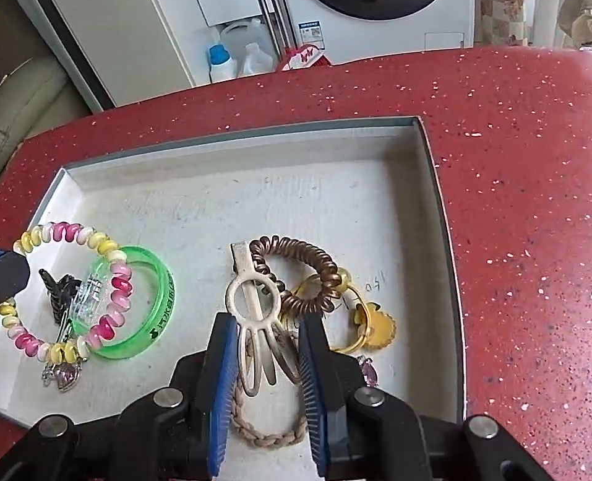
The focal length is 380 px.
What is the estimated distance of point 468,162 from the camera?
242 millimetres

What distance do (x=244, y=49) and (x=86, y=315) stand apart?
3.632 ft

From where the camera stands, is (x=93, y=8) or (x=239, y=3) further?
(x=239, y=3)

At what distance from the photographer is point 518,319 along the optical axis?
178 millimetres

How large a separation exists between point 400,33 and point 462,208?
41.97 inches

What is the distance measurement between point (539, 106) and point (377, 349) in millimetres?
245

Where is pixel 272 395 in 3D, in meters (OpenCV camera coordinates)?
(-0.011, 0.078, 0.181)

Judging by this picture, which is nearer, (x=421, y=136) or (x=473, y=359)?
(x=473, y=359)

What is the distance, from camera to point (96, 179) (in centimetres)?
29.2

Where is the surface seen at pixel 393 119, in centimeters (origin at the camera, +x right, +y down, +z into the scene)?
(6.2, -7.6, 22.7)

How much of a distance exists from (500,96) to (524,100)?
0.023m

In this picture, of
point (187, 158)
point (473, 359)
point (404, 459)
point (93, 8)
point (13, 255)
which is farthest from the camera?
point (93, 8)

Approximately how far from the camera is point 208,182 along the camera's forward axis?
275 millimetres

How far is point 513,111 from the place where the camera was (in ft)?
0.855

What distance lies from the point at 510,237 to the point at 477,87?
0.152 m

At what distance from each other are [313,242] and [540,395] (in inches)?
6.24

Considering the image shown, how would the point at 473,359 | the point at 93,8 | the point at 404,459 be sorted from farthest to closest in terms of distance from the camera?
the point at 93,8 → the point at 473,359 → the point at 404,459

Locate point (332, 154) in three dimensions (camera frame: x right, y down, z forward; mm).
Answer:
(25, -58, 254)

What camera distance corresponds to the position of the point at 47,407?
0.644 ft

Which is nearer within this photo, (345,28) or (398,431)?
(398,431)

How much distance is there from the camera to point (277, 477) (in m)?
0.158

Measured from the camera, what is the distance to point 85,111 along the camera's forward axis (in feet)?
3.390

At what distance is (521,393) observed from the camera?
15.7cm
